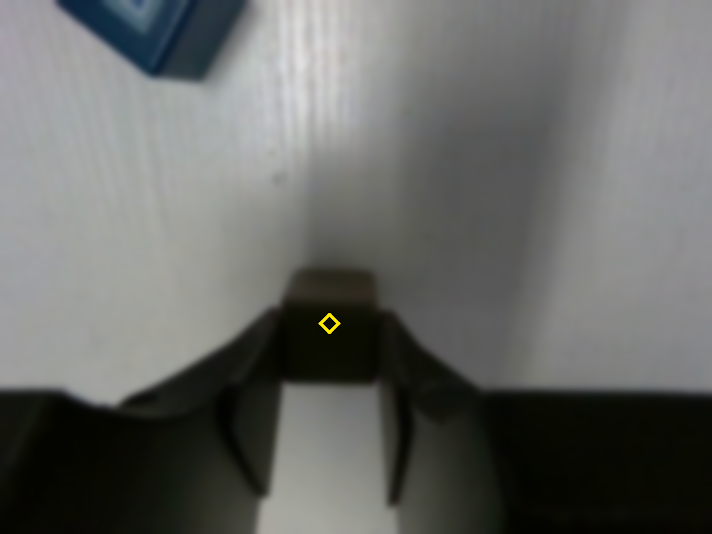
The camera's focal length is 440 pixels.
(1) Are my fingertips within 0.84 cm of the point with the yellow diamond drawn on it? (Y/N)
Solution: N
